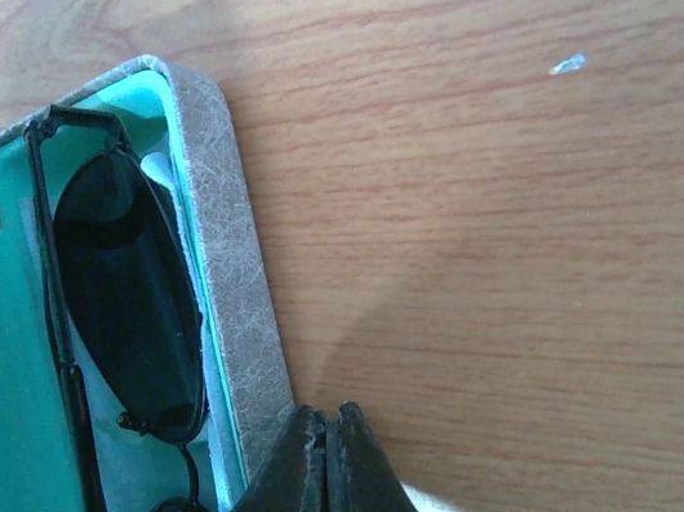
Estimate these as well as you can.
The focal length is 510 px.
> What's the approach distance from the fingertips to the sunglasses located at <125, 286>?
0.5in.
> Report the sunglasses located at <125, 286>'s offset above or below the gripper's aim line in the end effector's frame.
0.9in up.
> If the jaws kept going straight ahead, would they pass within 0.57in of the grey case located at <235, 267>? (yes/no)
No.
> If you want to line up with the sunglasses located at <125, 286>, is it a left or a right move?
Left.
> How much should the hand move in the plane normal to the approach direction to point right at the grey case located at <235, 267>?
0.7in left, 1.1in up.
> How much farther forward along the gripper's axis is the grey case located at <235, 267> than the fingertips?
0.4in.
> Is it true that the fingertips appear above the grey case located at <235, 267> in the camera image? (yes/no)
No.
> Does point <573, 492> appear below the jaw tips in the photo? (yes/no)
Yes.
